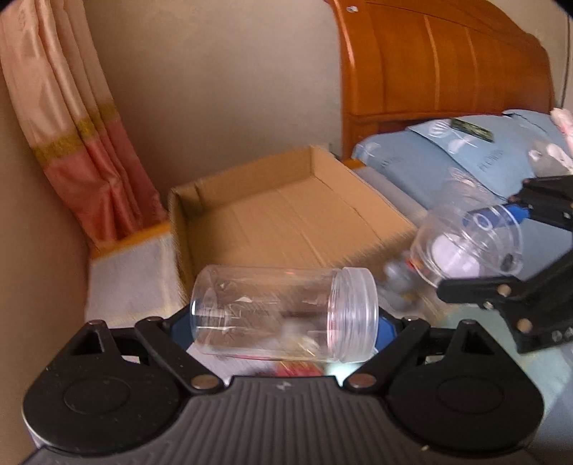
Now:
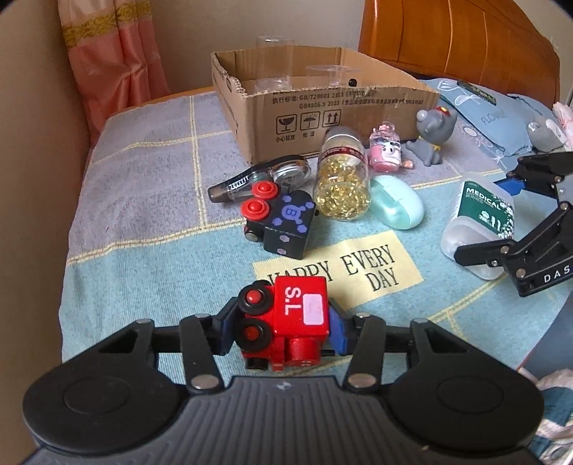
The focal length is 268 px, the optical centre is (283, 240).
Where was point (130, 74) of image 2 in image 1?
[110, 188]
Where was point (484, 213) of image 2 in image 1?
hidden
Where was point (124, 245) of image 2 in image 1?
hidden
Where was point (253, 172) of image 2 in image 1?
hidden
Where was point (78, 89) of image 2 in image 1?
[65, 204]
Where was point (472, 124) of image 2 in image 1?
[471, 173]
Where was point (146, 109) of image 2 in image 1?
[124, 257]
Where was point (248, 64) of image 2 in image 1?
[213, 194]
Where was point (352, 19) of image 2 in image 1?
[330, 70]
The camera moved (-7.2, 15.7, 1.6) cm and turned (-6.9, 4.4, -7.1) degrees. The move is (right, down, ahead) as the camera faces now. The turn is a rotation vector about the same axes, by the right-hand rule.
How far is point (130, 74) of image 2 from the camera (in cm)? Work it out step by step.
Match in image 1: (110, 188)
Lens distortion: too large to triangulate
Depth ≈ 47.9 cm
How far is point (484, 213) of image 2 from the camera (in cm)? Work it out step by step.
Match in image 1: hidden, so can't triangulate
Depth ≈ 16.6 cm
